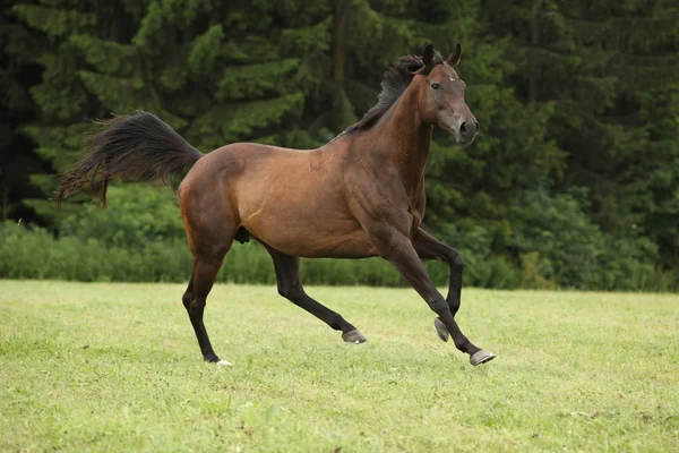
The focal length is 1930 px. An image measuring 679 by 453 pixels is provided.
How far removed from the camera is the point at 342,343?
2027 cm

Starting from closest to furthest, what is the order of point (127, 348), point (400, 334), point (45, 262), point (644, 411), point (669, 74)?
point (644, 411) < point (127, 348) < point (400, 334) < point (45, 262) < point (669, 74)

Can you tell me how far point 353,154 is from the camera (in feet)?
54.4

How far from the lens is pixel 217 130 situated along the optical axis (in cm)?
5147

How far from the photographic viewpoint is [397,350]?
62.6ft

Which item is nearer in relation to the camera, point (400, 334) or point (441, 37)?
point (400, 334)

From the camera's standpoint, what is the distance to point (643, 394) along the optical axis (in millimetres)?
13523

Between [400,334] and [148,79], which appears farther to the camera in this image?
[148,79]

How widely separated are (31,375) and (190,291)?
10.3 feet

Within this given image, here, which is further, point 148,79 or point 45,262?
point 148,79

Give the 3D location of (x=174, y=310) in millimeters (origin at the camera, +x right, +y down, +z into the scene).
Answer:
(-2329, 1193, 27266)

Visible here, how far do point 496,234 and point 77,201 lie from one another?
38.7 feet

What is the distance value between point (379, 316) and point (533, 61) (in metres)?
33.1

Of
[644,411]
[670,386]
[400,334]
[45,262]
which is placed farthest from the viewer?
[45,262]

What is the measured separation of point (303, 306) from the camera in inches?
718

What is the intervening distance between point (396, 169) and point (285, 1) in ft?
117

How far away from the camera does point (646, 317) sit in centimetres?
2573

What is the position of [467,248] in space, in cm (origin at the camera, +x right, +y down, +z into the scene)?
(351, 60, 5262)

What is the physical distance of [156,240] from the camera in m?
45.3

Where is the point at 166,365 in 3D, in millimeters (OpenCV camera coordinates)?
(-1470, 1181, 16422)

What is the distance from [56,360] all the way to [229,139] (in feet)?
112

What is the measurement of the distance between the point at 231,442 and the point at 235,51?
136ft

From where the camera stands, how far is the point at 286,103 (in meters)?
50.4
